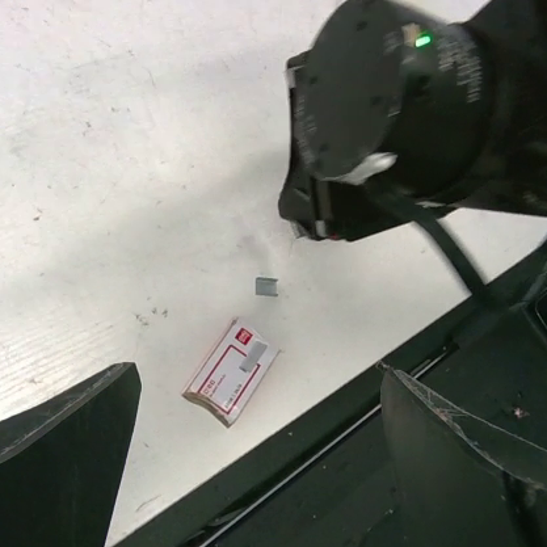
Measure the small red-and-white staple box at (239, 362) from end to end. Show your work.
Actual size: about 6.4 cm
Edge pixels: (207, 408), (259, 334)
Apparent size = sqrt((259 - 207)^2 + (408 - 334)^2) = 90 px
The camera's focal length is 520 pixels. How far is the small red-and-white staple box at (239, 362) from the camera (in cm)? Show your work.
Distance = focal length * actual size / apparent size = 520 * 6.4 / 90 = 37.0 cm
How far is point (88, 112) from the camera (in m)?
0.383
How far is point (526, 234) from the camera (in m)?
0.511
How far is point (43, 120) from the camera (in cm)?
36.9
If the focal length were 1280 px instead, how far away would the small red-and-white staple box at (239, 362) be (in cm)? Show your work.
Distance = focal length * actual size / apparent size = 1280 * 6.4 / 90 = 91.0 cm
